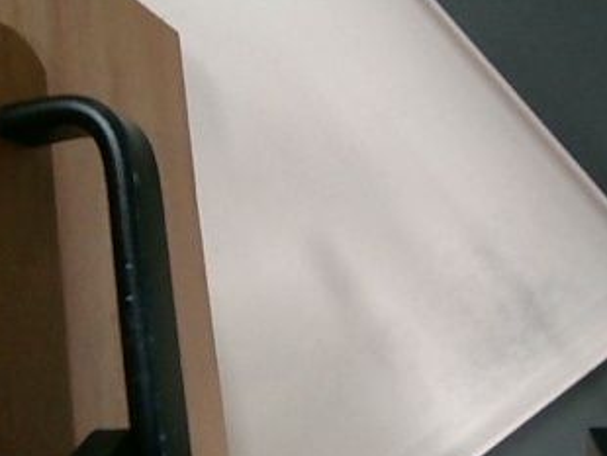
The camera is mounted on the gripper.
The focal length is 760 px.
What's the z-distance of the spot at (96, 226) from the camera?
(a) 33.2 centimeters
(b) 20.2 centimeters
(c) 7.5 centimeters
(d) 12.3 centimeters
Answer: b
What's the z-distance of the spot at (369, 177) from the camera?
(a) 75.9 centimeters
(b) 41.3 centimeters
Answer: b
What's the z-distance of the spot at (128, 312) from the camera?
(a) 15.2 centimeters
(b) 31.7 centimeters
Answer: a
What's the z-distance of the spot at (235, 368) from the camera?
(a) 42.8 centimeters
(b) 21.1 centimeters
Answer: a
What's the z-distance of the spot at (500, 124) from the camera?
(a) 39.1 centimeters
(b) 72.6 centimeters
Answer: a
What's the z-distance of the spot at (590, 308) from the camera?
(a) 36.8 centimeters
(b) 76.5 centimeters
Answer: a
